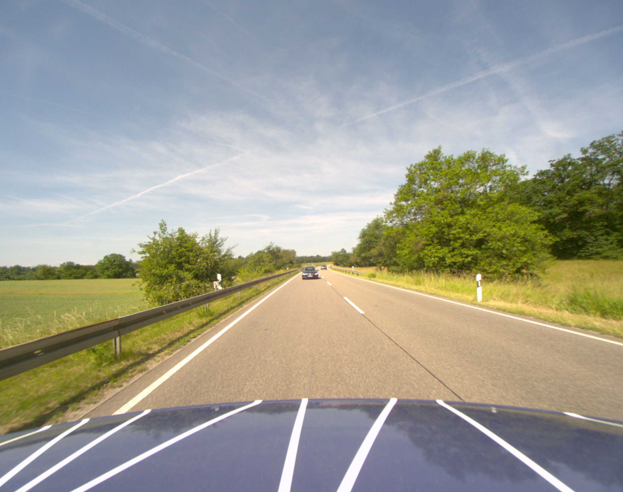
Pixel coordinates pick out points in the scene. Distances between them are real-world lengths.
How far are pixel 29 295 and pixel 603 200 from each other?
9595 cm

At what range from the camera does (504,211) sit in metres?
23.2

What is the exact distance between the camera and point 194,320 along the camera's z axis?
7.56m

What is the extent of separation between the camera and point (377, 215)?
139ft

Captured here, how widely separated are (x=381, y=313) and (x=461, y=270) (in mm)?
21722

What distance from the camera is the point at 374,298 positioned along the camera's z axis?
12.2m

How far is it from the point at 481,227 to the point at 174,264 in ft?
79.4

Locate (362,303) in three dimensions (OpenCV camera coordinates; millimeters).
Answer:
(2097, 2432, 10796)

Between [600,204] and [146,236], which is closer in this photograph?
[146,236]

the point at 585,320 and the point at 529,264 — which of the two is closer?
the point at 585,320

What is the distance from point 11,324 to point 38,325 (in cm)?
179

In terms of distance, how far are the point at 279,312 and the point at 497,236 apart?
2064 centimetres

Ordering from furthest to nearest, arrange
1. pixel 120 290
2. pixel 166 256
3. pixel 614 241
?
pixel 614 241, pixel 120 290, pixel 166 256

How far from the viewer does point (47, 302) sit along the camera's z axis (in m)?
30.0

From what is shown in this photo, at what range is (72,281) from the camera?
198 feet

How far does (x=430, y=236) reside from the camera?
2367 centimetres

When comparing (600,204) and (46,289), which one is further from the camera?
(600,204)

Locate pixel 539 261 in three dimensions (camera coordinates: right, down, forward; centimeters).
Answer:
(1916, 141, 2254)

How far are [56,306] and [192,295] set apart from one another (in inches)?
890

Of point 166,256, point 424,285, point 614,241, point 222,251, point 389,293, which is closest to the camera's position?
point 389,293

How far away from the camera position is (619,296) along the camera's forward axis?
6.88 meters

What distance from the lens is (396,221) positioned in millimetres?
29614

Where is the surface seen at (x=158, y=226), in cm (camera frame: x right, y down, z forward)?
(-955, -116, 1624)
